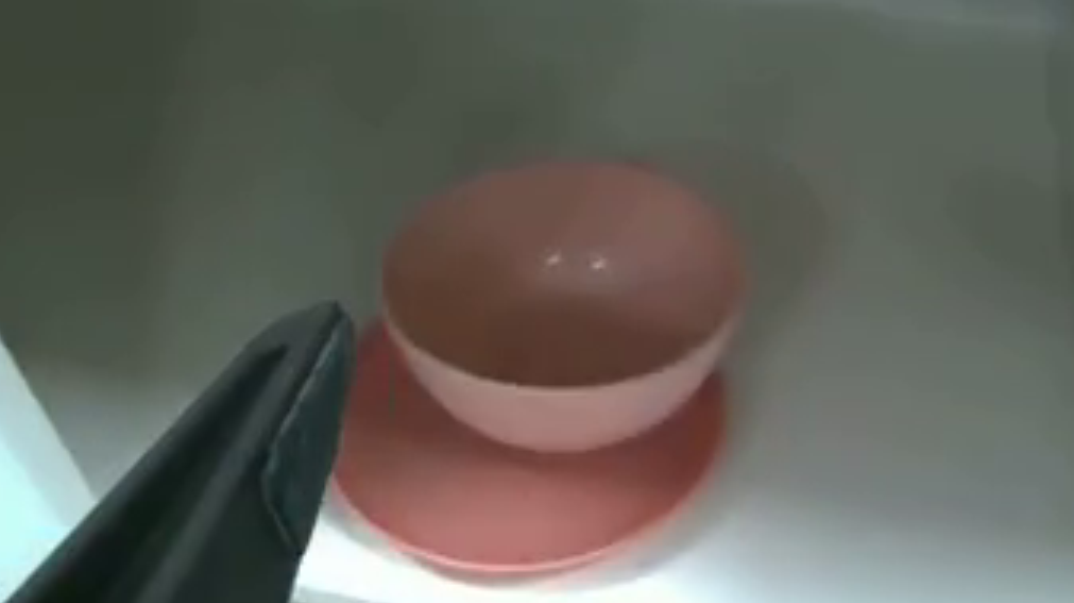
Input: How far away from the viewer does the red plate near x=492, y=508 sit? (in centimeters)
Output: 37.8 cm or so.
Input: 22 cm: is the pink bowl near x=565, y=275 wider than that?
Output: no
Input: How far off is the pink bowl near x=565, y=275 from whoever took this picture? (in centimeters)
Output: It's 43.8 cm away.
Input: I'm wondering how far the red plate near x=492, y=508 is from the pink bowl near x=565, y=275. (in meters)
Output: Somewhere around 0.109 m.
